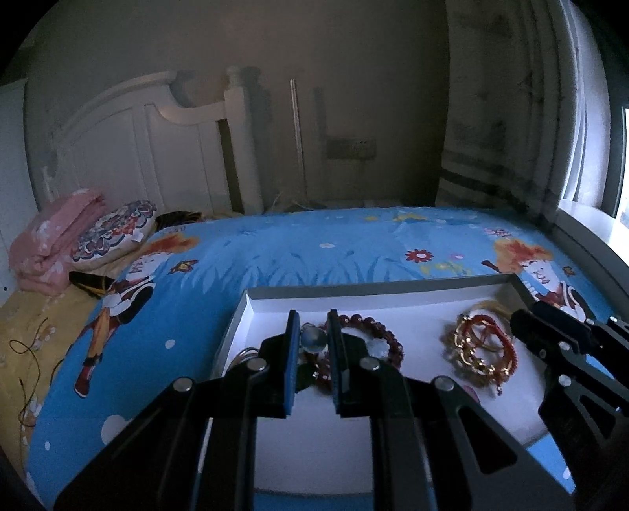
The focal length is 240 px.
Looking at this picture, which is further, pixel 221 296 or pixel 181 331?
pixel 221 296

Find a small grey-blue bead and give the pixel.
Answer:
[313, 340]

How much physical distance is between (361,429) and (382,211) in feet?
1.217

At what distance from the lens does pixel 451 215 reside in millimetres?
407

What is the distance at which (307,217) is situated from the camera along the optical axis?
1.396 feet

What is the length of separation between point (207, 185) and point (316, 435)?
3.047 ft

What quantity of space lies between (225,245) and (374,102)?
2.386 feet

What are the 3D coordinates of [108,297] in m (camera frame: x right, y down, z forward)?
(-0.309, 0.058, 0.265)

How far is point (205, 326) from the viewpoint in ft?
0.754

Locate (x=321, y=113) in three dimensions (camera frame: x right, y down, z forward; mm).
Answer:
(27, -510, 744)

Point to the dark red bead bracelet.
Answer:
(377, 334)

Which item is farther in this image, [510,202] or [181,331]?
[510,202]

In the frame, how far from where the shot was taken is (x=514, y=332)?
106 millimetres

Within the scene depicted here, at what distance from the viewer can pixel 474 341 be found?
174 mm

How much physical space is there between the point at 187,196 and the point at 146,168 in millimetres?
246

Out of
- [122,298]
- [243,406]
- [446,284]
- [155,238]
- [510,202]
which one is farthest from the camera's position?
[510,202]

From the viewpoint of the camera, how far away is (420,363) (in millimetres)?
173

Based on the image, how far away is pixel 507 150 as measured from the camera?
0.449m

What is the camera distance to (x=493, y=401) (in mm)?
127

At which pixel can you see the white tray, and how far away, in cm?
(252, 311), 23.0 cm
